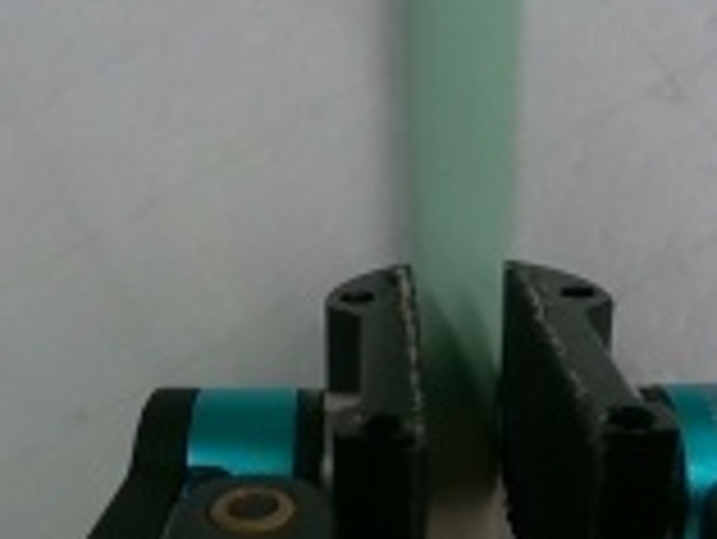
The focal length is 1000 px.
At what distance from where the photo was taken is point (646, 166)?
0.119 metres

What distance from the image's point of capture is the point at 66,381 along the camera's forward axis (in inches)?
4.40

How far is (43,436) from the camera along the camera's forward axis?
11.0 cm

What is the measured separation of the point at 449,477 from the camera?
0.093 meters

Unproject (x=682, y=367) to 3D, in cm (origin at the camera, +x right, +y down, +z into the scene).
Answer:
(3.6, 1.1, 11.1)

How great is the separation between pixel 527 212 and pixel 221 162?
0.037 m

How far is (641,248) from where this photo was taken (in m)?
0.115

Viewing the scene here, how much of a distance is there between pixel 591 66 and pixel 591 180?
0.015 meters

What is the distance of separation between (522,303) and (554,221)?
0.029 metres

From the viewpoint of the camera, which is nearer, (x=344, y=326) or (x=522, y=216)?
(x=344, y=326)

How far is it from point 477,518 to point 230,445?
0.094 feet

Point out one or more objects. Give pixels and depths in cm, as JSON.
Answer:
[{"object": "green spatula", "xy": [463, 43], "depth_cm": 12.2}]

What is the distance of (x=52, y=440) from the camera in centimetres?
11.0

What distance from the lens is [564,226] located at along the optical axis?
116mm

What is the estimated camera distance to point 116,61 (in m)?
0.125

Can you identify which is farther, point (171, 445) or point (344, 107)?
point (344, 107)

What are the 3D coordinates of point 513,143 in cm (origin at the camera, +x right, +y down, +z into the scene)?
(1.8, -1.5, 11.7)

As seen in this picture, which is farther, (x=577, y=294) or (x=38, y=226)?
(x=38, y=226)
